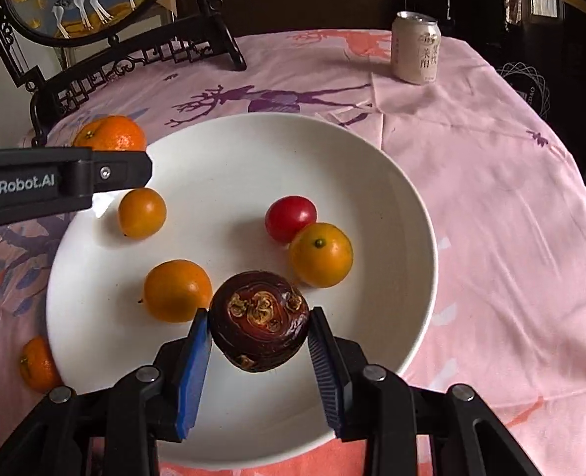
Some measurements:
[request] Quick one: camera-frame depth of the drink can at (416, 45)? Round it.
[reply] 0.29 m
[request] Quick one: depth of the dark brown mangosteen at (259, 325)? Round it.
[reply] 0.11 m
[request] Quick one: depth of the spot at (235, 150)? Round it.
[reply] 0.25 m
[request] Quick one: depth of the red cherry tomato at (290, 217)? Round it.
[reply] 0.18 m
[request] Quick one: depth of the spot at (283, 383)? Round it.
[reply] 0.15 m
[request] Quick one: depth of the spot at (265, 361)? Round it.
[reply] 0.11 m
